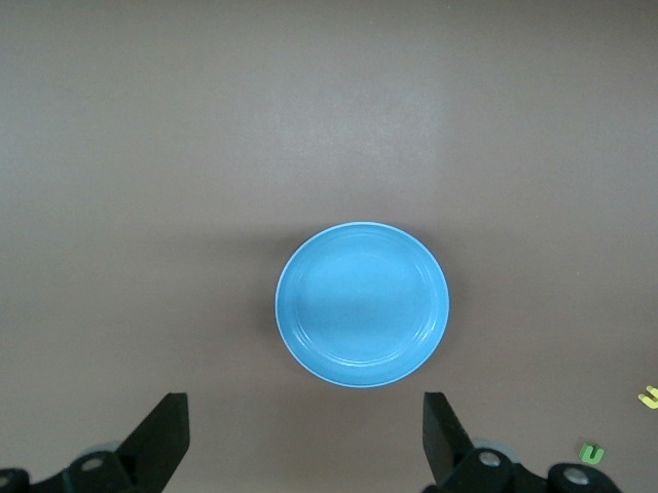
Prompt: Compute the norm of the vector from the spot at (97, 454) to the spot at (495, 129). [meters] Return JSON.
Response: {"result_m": 0.457}

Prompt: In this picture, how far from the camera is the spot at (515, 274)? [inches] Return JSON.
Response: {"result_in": 18.5}

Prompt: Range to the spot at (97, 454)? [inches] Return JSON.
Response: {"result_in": 4.2}

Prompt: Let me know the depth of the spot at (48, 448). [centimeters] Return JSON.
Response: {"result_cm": 51.7}

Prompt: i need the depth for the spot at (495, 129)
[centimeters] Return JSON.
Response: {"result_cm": 44.2}

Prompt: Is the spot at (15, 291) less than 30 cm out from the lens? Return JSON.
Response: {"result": false}

